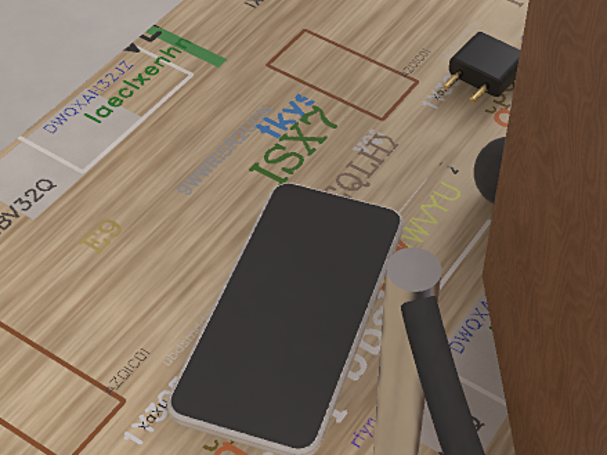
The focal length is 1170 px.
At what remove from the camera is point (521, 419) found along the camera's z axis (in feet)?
1.751

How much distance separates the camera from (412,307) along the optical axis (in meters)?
0.294

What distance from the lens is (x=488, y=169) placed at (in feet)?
2.062

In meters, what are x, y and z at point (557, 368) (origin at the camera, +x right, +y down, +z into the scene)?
(0.101, 0.056, 0.458)

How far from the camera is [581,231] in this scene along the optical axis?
16.23 inches

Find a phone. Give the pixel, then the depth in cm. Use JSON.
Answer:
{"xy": [288, 322], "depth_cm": 59.4}

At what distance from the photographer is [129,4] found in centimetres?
210.7

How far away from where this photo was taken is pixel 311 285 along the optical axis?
60.9 cm

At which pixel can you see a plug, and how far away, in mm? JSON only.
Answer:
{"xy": [484, 65], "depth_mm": 706}

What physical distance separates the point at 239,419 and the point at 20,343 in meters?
0.123

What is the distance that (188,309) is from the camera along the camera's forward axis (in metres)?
0.610

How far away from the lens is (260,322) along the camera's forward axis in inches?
23.39

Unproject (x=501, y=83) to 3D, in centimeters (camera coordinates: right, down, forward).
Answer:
(11.9, -8.7, 69.9)
